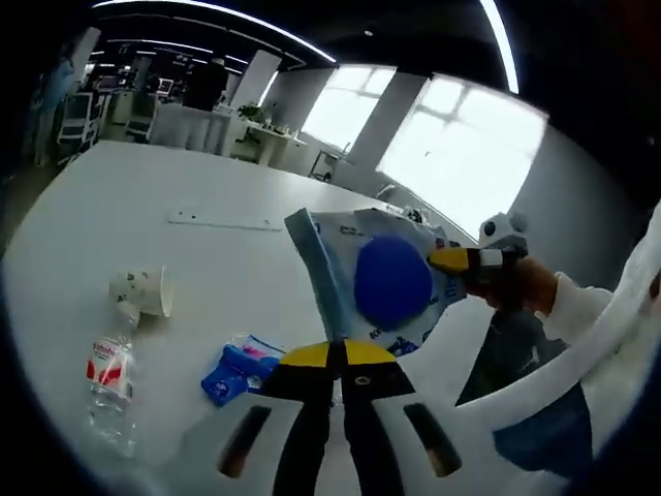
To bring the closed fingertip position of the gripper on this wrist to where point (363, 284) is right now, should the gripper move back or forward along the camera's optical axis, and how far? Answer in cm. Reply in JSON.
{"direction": "forward", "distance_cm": 6.4}

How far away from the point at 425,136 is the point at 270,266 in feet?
8.848

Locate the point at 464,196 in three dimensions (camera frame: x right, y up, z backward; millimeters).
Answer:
(1402, 536, -2062)

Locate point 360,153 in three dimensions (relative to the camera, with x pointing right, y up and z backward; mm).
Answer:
(354, 1355, -2994)

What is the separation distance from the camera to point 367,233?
0.678ft

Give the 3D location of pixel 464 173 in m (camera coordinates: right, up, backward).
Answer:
(1.425, 0.810, -2.040)

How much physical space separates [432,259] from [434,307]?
5.5cm

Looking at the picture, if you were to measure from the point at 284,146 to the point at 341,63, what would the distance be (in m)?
2.407

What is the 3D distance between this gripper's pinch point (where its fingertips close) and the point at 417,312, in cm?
12.6

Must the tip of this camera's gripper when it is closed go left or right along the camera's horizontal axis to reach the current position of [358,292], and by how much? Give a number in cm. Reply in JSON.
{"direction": "right", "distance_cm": 2.2}

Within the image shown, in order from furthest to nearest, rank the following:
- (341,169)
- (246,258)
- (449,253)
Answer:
(341,169)
(246,258)
(449,253)

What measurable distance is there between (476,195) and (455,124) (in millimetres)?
931

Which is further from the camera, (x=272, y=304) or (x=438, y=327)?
(x=438, y=327)

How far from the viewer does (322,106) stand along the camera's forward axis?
374.0 cm

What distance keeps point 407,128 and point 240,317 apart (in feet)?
9.797

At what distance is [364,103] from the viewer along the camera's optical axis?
10.075ft

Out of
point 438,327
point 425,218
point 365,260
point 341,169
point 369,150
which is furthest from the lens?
point 369,150

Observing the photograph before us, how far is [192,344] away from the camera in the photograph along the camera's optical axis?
8.17 inches

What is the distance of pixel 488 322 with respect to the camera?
705 mm

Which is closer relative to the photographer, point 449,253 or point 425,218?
point 449,253

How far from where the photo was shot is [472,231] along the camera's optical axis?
1998 mm

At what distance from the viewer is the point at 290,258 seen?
0.476 meters

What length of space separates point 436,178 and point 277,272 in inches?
95.48

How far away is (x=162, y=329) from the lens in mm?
196

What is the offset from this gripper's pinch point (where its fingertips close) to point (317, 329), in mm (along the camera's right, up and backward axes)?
(-29, -88, -217)

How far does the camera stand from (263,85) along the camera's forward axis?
4.301m

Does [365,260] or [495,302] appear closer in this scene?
[365,260]
